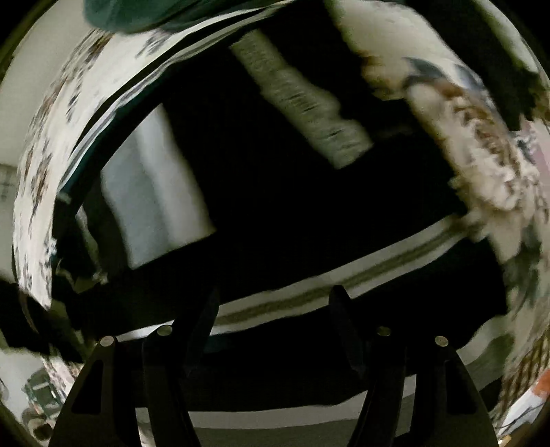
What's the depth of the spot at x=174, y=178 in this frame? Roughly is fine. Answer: 11 cm
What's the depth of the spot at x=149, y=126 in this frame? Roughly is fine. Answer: 11 cm
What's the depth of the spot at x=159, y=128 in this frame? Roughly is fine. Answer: 11 cm
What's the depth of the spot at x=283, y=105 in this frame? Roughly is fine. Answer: 10 cm
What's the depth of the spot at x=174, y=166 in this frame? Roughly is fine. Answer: 11 cm
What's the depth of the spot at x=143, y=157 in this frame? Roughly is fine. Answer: 11 cm
